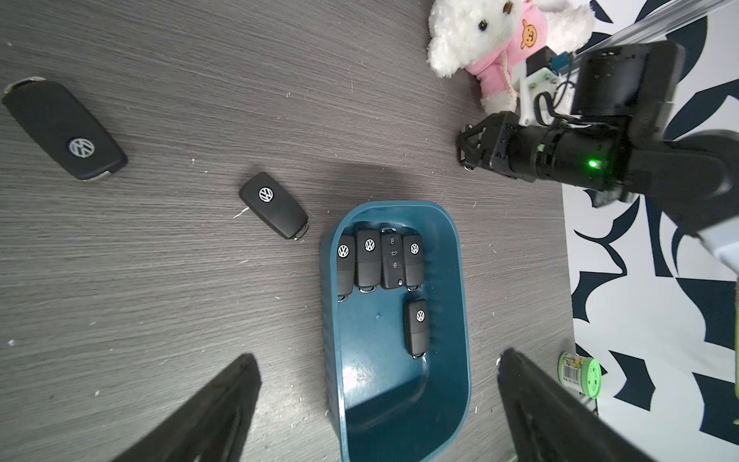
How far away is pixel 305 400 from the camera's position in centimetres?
26.4

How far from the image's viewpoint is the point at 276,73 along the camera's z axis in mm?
277

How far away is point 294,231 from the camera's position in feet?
0.847

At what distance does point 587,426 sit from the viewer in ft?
0.201

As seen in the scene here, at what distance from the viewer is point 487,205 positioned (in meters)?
0.458

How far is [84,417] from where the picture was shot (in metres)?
0.182

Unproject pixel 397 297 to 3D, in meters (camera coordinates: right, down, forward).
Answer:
(0.029, 0.088, 0.328)

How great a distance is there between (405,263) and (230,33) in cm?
29.4

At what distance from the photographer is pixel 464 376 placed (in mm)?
298

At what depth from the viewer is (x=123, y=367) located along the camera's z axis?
19.5 centimetres

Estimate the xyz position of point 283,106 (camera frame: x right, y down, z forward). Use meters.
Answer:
(-0.099, -0.117, 0.278)

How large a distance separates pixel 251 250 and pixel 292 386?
0.133 m

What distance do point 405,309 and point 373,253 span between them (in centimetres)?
8.2

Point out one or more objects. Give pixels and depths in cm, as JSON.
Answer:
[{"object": "box", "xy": [376, 360], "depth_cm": 30.5}, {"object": "green tub", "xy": [579, 374], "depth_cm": 51.9}, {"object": "loose key", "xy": [274, 205], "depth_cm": 24.8}]

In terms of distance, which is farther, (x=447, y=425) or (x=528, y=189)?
(x=528, y=189)

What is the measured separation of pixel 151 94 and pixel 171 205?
89 mm

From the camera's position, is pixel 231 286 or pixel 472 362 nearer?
pixel 231 286

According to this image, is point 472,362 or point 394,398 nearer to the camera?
point 394,398
